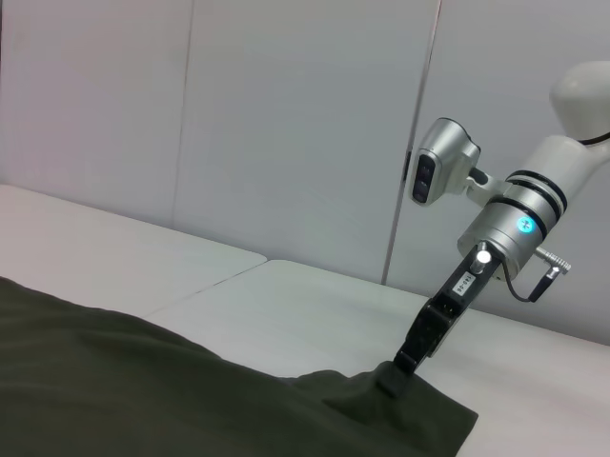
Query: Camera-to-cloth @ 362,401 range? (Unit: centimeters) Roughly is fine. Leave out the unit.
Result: 47
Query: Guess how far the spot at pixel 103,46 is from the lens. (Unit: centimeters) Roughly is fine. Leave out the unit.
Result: 97
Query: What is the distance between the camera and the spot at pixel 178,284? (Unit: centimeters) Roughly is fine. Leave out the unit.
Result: 73
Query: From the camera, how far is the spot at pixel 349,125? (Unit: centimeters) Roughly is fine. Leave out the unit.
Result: 84
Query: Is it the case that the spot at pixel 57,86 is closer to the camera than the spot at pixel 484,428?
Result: nope
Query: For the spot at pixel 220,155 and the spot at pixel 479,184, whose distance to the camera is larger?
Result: spot at pixel 220,155
